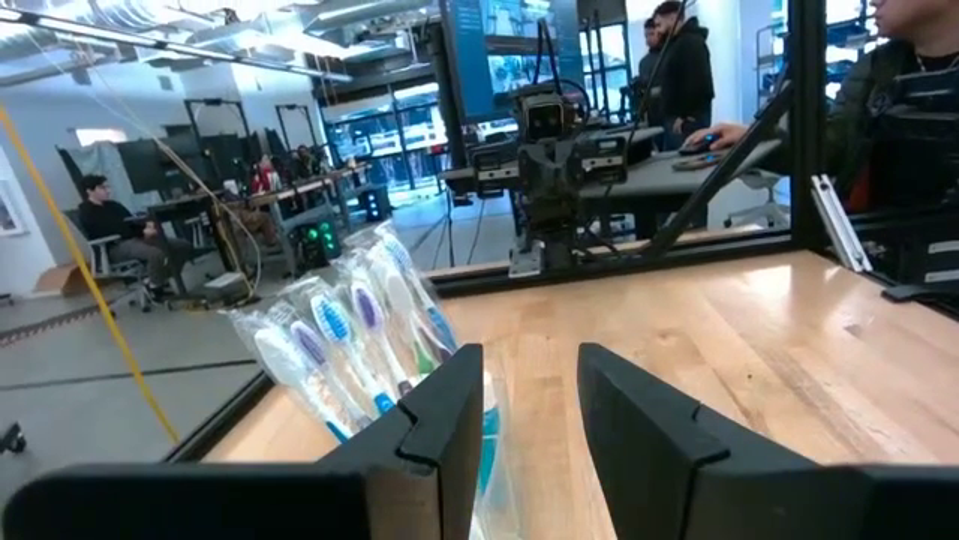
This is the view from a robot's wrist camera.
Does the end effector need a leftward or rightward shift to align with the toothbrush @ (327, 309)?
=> Left.
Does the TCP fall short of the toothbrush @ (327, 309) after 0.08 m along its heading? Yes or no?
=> Yes.
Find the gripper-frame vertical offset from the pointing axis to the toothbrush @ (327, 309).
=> Down 0.050 m.
